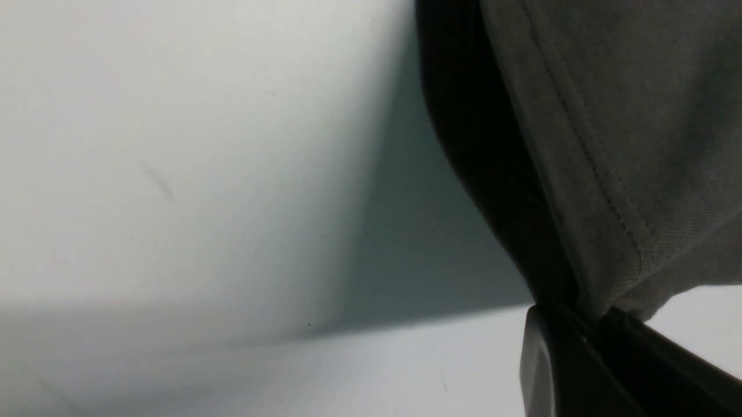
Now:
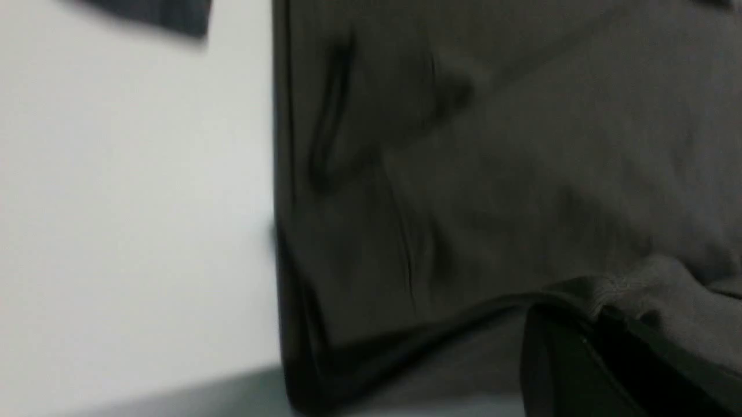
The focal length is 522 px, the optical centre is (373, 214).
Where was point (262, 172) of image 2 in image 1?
out of view
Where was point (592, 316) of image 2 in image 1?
on the gripper
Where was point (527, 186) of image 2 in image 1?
out of view
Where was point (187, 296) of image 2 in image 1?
out of view
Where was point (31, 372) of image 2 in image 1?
out of view
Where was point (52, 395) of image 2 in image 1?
out of view
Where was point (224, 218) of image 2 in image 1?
out of view
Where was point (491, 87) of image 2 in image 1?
out of view
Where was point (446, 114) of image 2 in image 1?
out of view
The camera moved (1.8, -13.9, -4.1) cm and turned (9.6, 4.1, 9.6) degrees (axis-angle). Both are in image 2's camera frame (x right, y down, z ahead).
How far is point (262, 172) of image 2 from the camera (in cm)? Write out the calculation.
In image 1: out of view, so can't triangulate
Depth ≈ 25.9 cm
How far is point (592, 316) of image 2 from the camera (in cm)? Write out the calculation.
In image 1: it moves with the camera, so can't triangulate
Depth ≈ 10.8 cm
